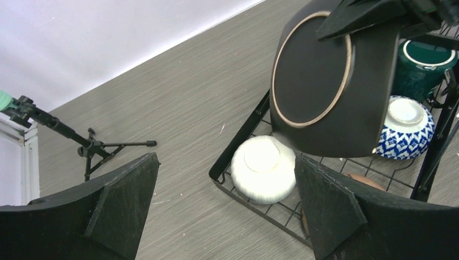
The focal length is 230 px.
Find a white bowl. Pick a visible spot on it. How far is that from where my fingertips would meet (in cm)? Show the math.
Where the fingertips would meet: pixel (224, 159), depth: about 14.9 cm
White bowl: pixel (263, 158), depth: about 35.9 cm
Forward = object depth - fingertip depth = 35.9 - 14.9 = 21.0 cm
Right of the fingertips: about 5.6 cm
Down from the fingertips: about 2.4 cm
Straight-line distance = sqrt(forward^2 + right^2 + down^2) = sqrt(21.0^2 + 5.6^2 + 2.4^2) = 21.9 cm
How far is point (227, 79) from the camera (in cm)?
57.8
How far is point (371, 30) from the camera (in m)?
0.20
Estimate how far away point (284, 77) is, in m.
0.30
